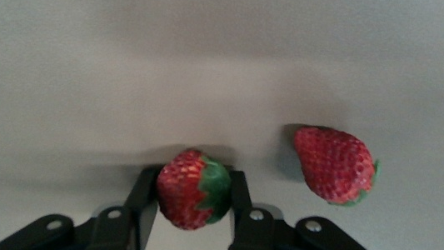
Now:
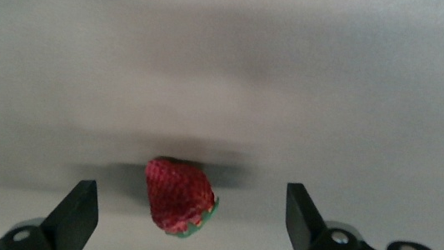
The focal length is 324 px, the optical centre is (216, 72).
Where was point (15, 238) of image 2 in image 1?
on the gripper
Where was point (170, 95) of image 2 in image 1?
[318, 55]
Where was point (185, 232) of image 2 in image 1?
[355, 199]
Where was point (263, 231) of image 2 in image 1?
[409, 194]
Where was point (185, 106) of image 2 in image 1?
[333, 66]
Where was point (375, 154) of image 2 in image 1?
out of view
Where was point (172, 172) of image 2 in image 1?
[330, 138]
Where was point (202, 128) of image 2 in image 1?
[350, 89]
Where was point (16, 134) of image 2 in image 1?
[154, 117]
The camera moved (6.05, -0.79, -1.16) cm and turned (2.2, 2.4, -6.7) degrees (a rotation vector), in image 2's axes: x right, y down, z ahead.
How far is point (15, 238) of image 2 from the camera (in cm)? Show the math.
Same point in image 1: it moves with the camera, so can't triangulate
Depth ≈ 10.0 cm
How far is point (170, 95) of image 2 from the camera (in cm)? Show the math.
Same point in image 1: (318, 55)
Lens distortion: small
With the camera's turn undone = (318, 55) rotated by (-2.2, -2.4, 6.7) degrees = (304, 79)
Parallax in x = 304 - 170 = 134 px
Pixels from centre = 304 - 216 = 88 px
Depth = (focal length * move right - pixels from centre * move ahead) / parallax = (324 * 6.05 - 88 * (-1.16)) / 134 = (1960.2 - (-102.08)) / 134 = 2062.28 / 134 = 15.4 cm
